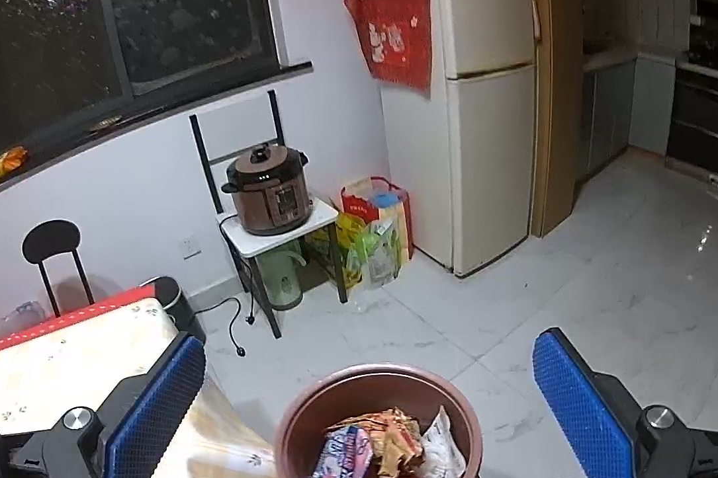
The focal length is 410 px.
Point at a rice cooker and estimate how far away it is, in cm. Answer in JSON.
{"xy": [267, 180], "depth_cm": 129.8}
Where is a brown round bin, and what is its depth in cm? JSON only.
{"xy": [359, 389], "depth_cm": 54.8}
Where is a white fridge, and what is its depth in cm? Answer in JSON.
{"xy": [458, 145], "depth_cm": 140.5}
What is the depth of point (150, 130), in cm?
135.7
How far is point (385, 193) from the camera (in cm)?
186.4
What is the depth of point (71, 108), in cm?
122.7
